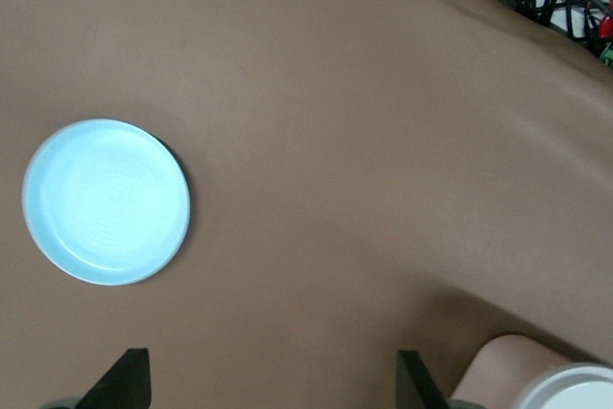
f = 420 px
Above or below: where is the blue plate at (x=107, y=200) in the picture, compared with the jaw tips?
above
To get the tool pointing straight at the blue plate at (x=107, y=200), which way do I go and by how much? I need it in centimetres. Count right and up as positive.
(-20.9, 5.2)
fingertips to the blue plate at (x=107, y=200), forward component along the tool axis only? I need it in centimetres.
31.7
